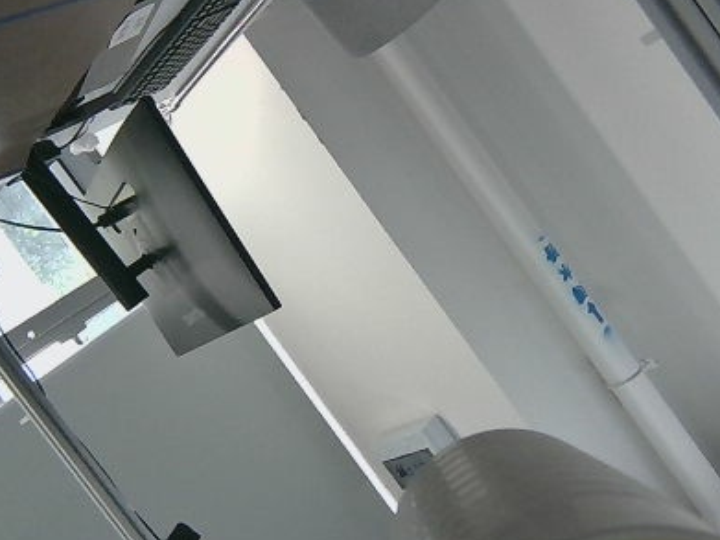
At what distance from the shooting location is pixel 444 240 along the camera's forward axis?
258.4 centimetres

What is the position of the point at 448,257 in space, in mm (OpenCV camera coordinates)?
(264, -39, 2570)

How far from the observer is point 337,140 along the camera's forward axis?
97.94 inches

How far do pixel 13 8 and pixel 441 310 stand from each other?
1.94 m

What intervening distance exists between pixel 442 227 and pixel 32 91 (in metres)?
1.82

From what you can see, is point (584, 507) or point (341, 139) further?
point (341, 139)

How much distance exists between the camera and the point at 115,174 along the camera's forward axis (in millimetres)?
1228

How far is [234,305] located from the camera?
1.15 meters

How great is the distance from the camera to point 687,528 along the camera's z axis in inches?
6.74

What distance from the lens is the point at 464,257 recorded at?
260.1 centimetres

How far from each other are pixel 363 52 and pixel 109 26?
58.91 inches

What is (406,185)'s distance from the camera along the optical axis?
256.5cm

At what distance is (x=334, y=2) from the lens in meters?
2.25

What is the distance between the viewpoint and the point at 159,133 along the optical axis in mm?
1061

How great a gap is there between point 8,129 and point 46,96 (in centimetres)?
6.0

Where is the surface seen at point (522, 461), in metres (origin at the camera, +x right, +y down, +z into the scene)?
(0.037, 0.044, 0.198)

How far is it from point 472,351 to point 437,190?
49.7cm

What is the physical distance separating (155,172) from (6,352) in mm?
446

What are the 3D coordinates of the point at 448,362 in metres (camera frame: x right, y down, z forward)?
(0.268, 0.279, 2.619)
